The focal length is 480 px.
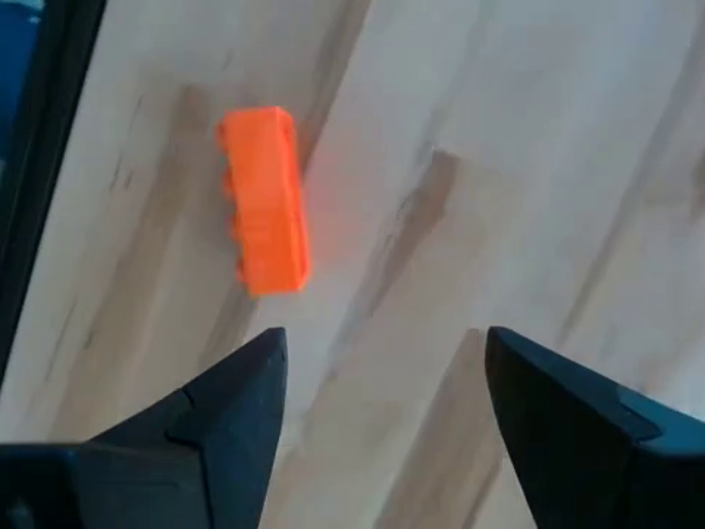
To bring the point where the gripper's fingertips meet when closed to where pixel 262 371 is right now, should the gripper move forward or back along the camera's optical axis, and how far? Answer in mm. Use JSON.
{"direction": "back", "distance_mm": 27}

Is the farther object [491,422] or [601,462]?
[491,422]

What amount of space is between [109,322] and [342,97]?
139 mm

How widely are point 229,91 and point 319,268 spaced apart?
3.13 inches

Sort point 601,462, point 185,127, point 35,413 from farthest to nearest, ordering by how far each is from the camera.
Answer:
point 35,413, point 185,127, point 601,462

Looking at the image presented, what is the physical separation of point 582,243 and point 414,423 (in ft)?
0.353

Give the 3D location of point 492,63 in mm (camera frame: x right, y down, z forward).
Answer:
(55, -78, 186)

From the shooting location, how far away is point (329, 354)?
0.688 ft

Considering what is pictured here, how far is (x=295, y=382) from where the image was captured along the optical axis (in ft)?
0.696

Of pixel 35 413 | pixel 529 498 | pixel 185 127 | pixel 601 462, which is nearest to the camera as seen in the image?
pixel 601 462

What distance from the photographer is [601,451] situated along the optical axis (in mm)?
66

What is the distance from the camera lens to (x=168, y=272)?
20.2 cm

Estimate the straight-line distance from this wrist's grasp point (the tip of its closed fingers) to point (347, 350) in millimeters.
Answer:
103

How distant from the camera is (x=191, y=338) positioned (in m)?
0.208

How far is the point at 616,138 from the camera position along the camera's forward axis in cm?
19.3

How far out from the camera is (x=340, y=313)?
206 mm

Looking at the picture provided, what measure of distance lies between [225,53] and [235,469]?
164 mm

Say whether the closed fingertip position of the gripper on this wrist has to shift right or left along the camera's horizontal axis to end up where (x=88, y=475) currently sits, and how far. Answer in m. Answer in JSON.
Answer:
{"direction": "left", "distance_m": 0.029}

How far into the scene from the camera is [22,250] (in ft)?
0.657

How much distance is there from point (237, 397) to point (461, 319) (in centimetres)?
15.1

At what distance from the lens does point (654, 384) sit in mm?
214

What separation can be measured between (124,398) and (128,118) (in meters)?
0.123

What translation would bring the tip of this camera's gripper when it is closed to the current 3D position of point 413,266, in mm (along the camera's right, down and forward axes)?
(17, -18, 93)

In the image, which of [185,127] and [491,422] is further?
[491,422]

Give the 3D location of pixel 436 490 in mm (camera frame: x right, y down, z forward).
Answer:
(40, 106, 223)

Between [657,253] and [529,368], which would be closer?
[529,368]

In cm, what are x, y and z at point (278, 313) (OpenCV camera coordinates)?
(-3.2, 2.1, 20.6)
